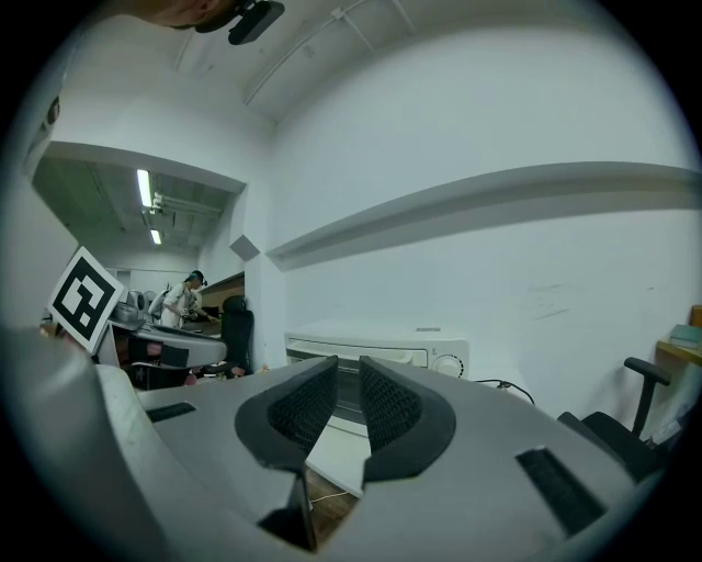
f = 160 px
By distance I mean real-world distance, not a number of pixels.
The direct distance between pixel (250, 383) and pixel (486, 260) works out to 0.771 metres.
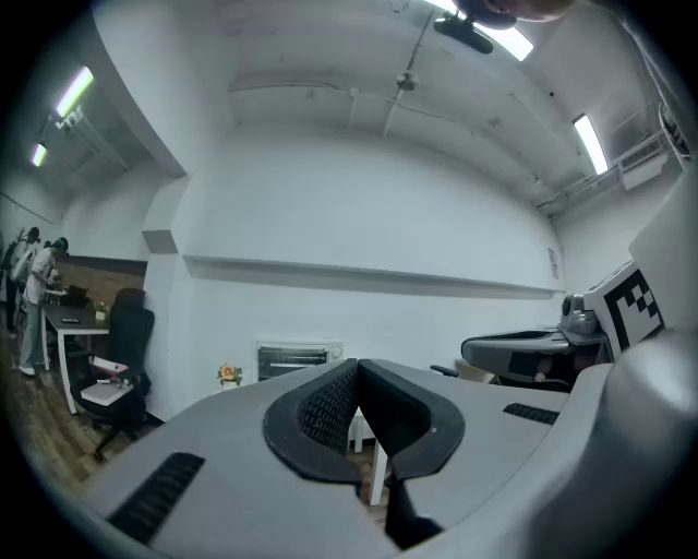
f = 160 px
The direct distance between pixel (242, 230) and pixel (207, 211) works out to 0.416 metres.
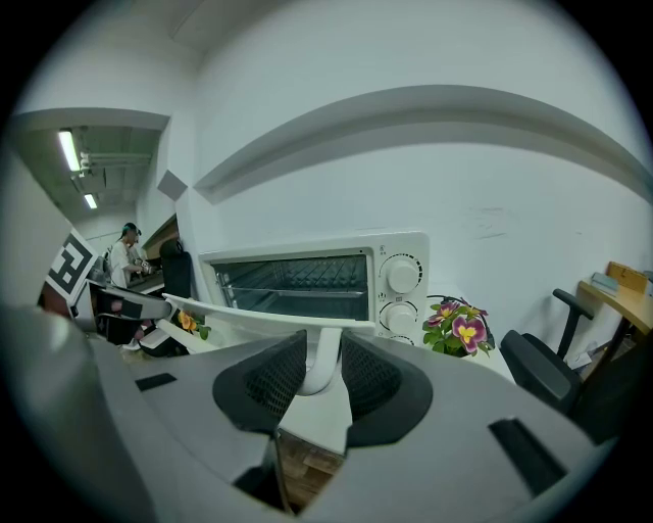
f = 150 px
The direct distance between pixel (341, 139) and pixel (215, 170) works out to 0.745 metres.
